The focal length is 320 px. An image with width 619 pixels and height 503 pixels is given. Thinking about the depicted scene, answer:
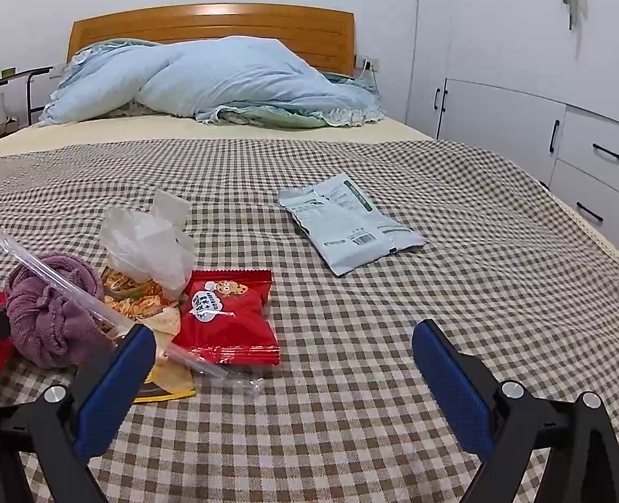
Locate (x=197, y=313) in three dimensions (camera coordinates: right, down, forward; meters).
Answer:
(-0.071, 0.041, 0.196)

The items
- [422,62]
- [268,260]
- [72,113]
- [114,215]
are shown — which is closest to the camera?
[114,215]

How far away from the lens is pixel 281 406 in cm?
17.1

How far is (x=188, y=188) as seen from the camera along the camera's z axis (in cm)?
43.5

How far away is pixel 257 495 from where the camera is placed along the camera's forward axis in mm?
121

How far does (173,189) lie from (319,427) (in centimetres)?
37.7

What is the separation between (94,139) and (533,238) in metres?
1.059

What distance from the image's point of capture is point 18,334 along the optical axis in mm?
135

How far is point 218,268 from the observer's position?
287 millimetres

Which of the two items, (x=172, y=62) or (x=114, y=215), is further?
(x=172, y=62)

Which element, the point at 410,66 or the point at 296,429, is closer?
the point at 296,429

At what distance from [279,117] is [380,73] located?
1275 mm

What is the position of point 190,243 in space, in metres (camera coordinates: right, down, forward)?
(-0.090, -0.006, 0.233)

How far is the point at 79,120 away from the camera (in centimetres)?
104.3

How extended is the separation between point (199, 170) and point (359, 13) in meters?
1.777

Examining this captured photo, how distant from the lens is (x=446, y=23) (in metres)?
1.344

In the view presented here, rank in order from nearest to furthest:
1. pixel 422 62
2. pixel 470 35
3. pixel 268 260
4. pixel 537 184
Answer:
pixel 268 260 → pixel 537 184 → pixel 470 35 → pixel 422 62

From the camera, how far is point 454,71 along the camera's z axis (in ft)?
4.549

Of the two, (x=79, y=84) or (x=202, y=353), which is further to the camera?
(x=79, y=84)

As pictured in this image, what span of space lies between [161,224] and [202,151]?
44.0 cm

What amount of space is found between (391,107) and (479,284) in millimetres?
1920

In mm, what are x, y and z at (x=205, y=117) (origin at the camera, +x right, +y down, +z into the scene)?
(-328, -429, 935)

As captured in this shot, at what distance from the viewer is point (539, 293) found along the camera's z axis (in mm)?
283
